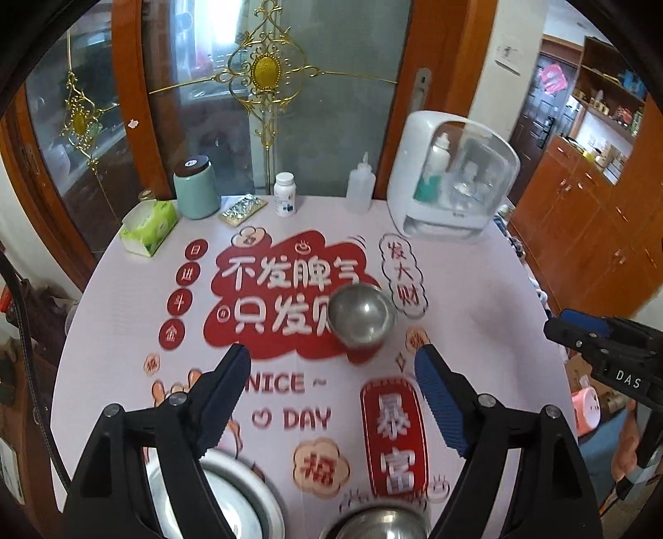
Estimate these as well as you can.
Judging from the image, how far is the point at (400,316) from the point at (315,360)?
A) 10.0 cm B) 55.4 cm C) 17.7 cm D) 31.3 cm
C

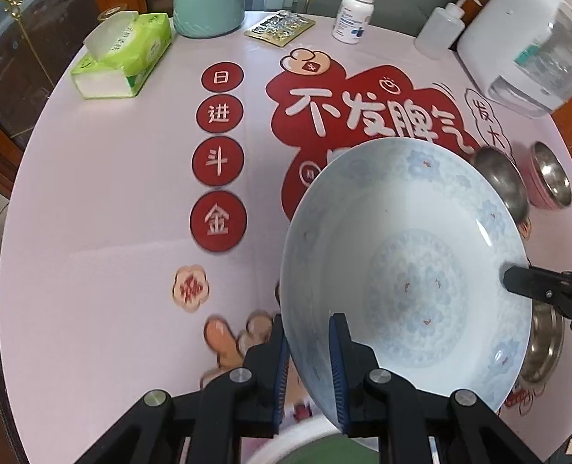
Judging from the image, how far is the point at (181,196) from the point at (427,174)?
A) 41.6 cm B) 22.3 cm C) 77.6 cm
B

